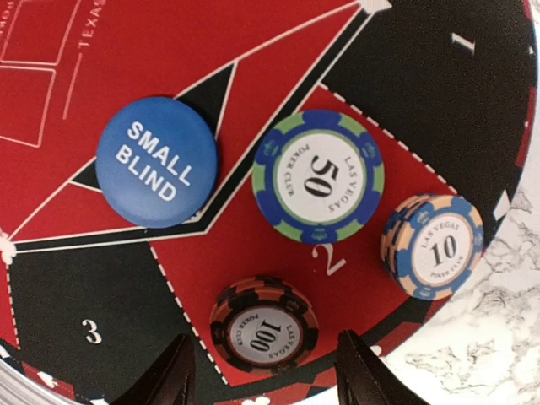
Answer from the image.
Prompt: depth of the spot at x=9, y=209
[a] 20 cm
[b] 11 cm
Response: [b] 11 cm

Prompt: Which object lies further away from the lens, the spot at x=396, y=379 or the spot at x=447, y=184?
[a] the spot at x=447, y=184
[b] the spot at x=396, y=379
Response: [a] the spot at x=447, y=184

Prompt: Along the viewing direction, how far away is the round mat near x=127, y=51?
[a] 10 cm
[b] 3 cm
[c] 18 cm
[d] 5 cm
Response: [a] 10 cm

